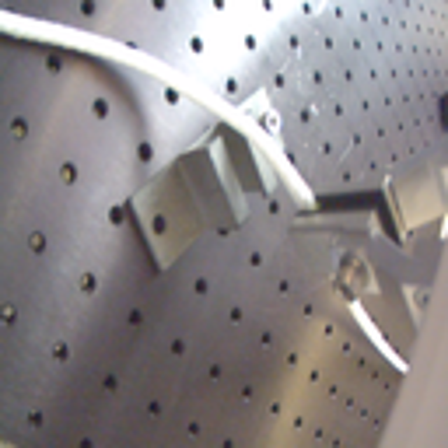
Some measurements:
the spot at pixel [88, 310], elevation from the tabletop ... 0 millimeters
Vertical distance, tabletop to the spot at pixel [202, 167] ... 20 millimeters
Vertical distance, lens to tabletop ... 150 millimeters
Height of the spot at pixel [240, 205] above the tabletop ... 30 millimeters
